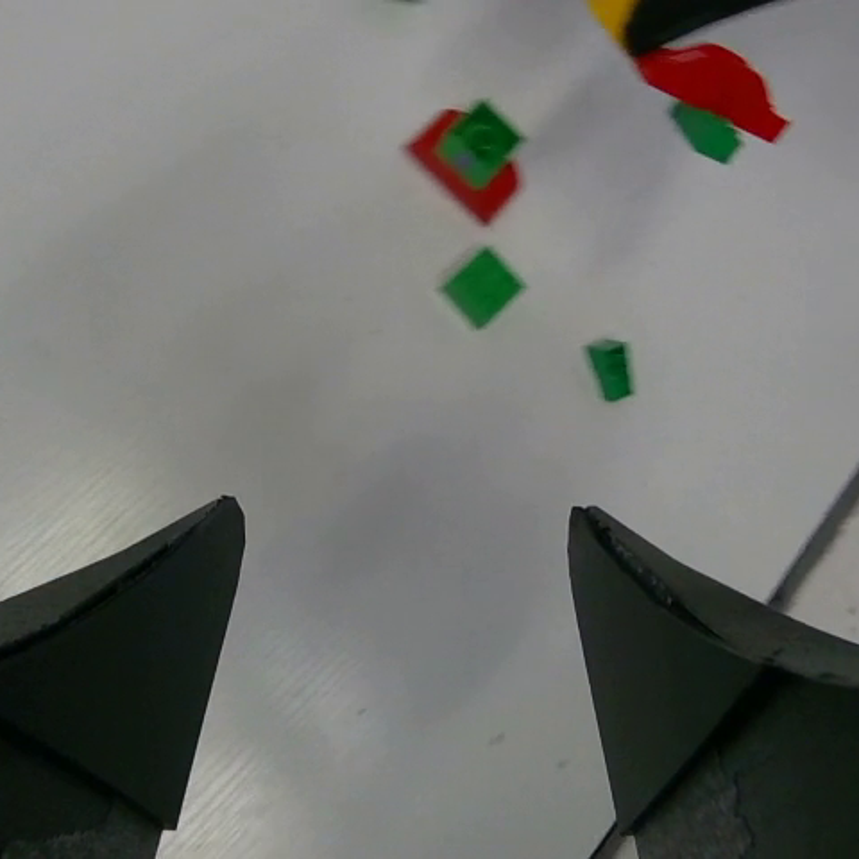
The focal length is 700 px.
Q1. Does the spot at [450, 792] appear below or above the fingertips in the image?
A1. below

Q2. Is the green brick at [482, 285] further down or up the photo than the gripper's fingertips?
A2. up

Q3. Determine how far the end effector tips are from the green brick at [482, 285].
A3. 9.9 inches

